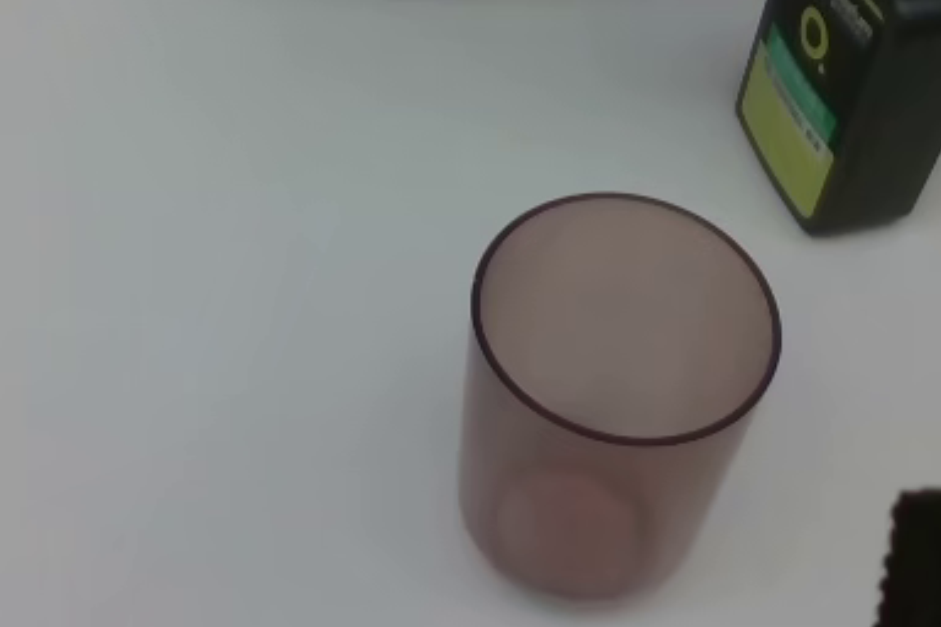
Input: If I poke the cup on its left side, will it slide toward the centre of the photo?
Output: No
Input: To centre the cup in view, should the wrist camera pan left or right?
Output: Right
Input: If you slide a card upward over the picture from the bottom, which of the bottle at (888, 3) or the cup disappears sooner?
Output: The cup
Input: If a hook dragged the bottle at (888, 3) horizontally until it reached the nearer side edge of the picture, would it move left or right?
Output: Right
